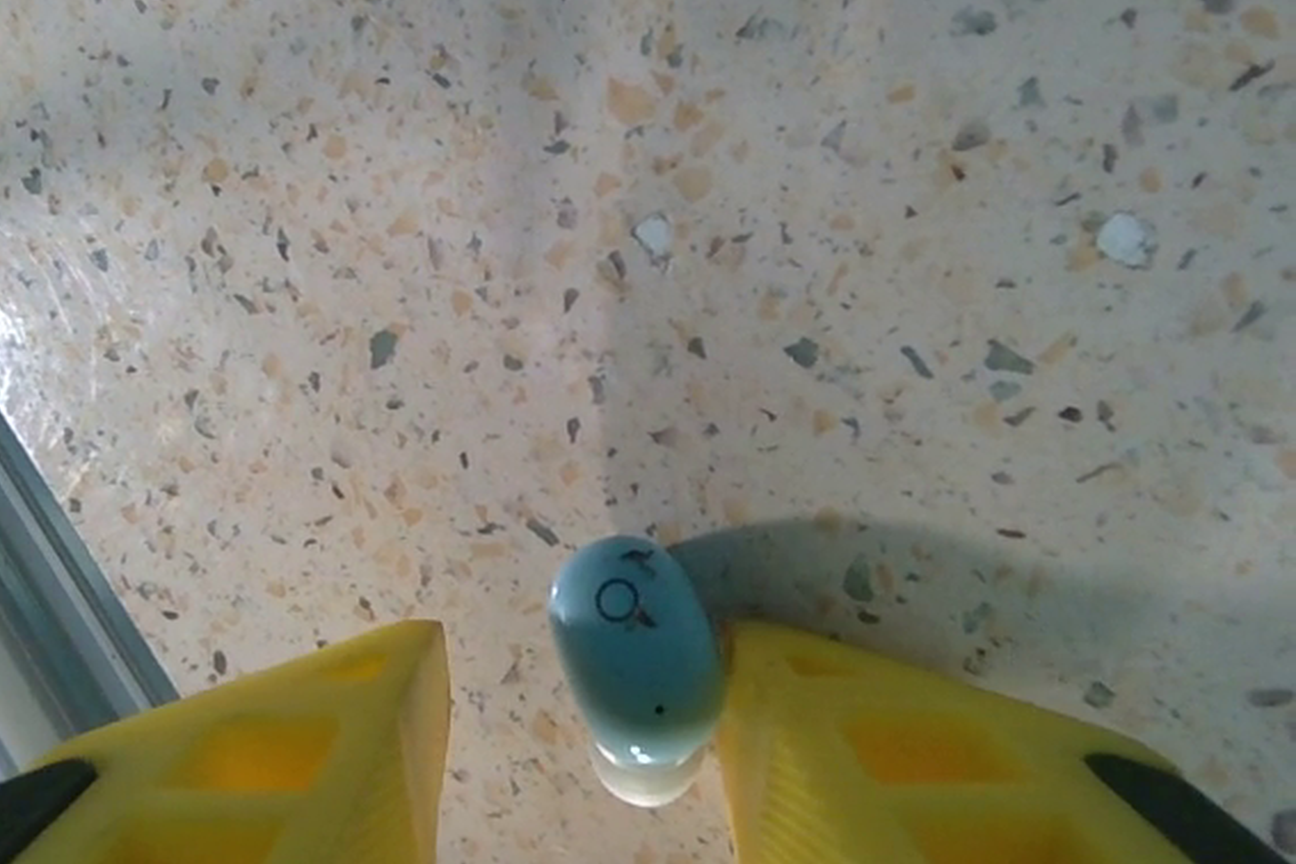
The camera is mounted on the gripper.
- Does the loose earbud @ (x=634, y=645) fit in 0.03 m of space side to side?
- Yes.
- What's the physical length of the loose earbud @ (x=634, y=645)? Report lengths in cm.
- Best guess, 2.8 cm.
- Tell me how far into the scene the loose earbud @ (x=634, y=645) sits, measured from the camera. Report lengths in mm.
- I'd estimate 86 mm.
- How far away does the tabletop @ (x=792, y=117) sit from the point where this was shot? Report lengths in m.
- Somewhere near 0.085 m.
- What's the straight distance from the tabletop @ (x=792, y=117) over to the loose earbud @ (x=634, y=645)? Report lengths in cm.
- 5.3 cm
